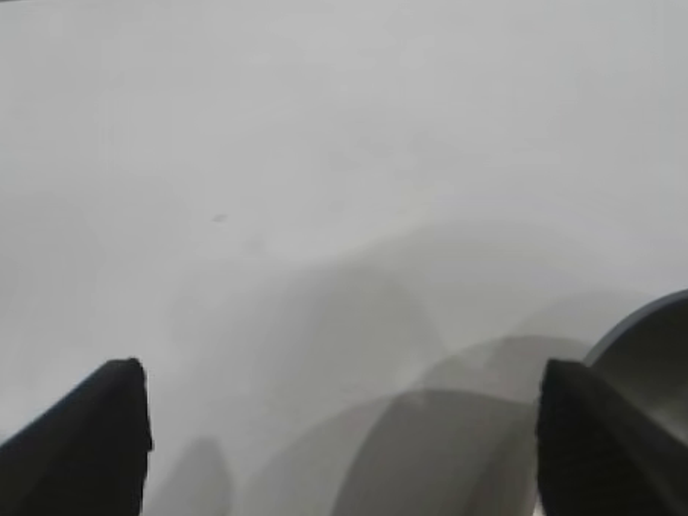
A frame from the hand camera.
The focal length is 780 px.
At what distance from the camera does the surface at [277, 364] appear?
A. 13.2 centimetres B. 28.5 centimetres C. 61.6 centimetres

B

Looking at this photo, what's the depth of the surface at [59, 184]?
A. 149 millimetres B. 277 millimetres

B

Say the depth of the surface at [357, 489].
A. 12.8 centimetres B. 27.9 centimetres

B

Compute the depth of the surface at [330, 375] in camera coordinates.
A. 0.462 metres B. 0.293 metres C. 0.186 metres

B

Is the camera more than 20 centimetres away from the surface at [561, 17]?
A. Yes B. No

A

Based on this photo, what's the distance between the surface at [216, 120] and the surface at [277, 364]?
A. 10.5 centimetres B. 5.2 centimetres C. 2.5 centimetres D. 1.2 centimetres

A

